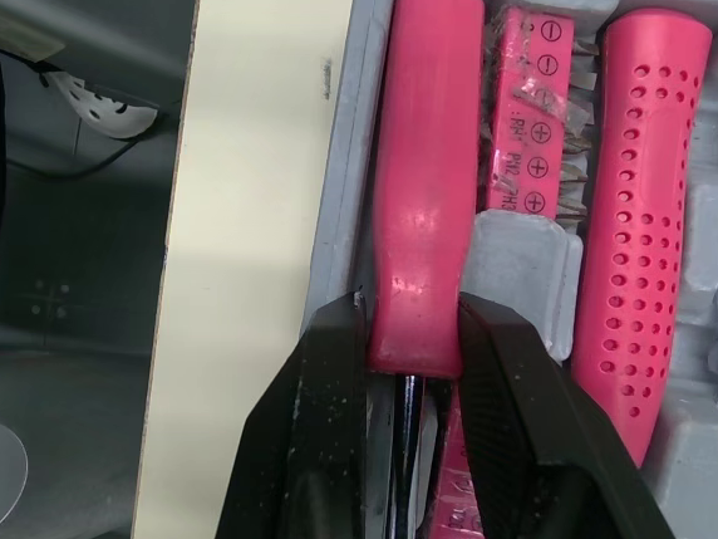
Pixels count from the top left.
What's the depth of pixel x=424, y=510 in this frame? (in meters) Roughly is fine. 0.11 meters
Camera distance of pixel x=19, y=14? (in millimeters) 215 millimeters
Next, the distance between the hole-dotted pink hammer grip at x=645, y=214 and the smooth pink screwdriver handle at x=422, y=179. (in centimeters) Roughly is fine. 5 centimeters
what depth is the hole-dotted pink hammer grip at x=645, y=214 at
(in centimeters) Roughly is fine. 10 centimeters
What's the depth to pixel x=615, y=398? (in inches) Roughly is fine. 4 inches
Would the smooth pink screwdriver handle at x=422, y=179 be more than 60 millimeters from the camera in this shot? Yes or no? yes
